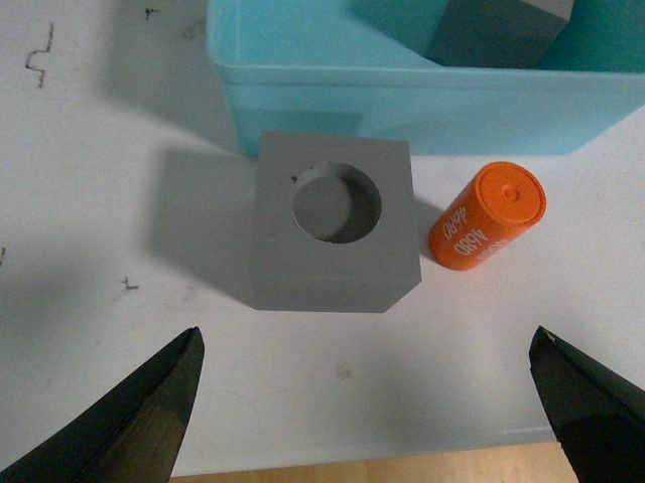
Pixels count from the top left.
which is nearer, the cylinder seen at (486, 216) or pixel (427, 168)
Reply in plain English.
When the cylinder seen at (486, 216) and pixel (427, 168) are compared by distance to the camera, the closer is the cylinder seen at (486, 216).
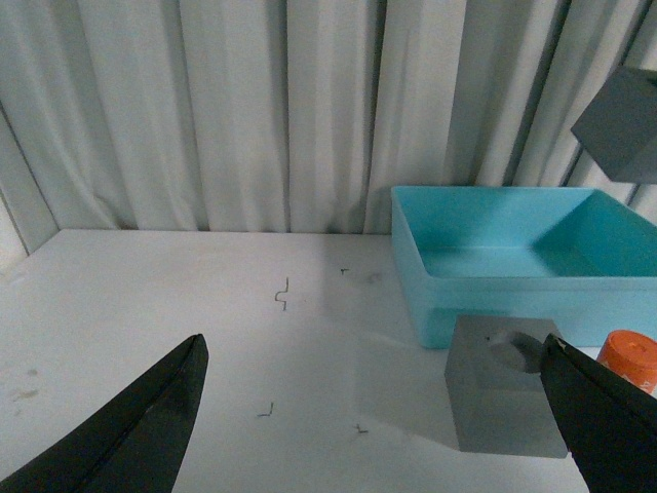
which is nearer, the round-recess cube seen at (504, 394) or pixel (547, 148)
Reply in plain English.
When the round-recess cube seen at (504, 394) and pixel (547, 148) are compared by distance to the camera, the closer is the round-recess cube seen at (504, 394).
